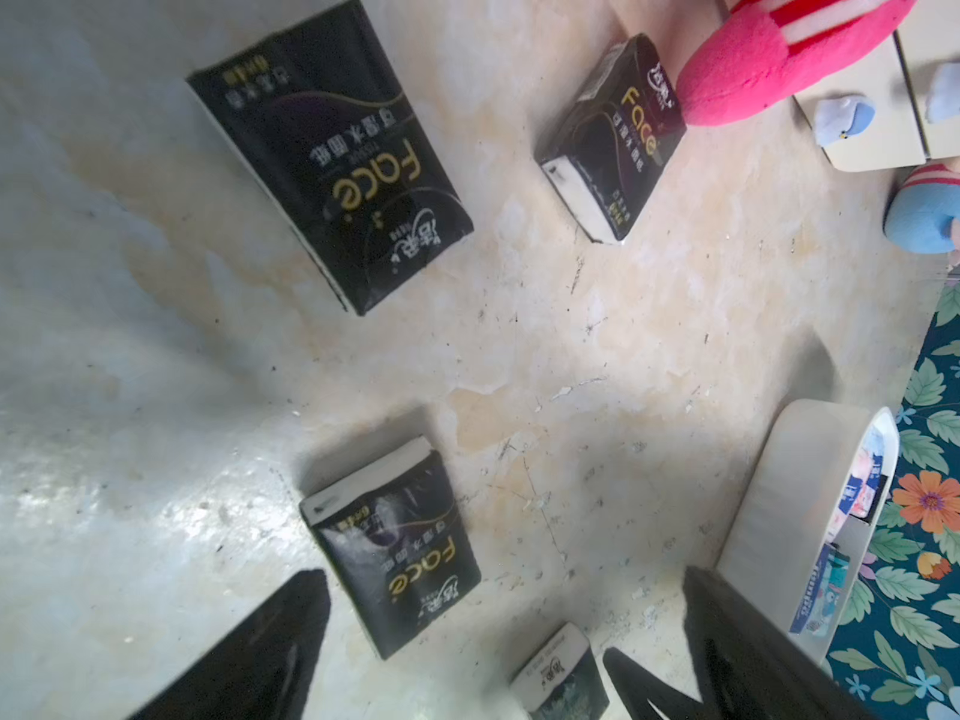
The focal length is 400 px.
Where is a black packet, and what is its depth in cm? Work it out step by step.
Position in the image: (305, 101)
Edge pixels: (272, 197), (408, 102)
Size in pixels = √((408 − 272)² + (197 − 102)²) = 166 px
Actual size ≈ 4.4 cm
Distance = focal length × actual size / size in pixels = 400 × 4.4 / 166 = 10.6 cm
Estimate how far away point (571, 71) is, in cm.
16.8
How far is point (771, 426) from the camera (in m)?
0.36
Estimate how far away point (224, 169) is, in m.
0.11
